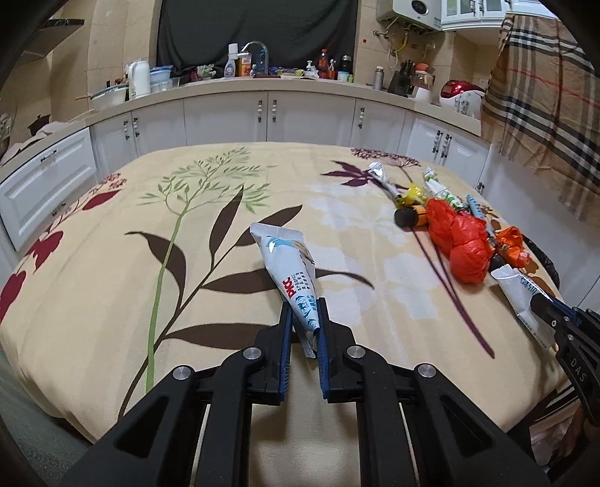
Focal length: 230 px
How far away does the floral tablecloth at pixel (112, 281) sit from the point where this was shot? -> 14.3 cm
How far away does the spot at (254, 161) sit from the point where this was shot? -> 36.2 cm
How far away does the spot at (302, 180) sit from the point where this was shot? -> 30.6 cm
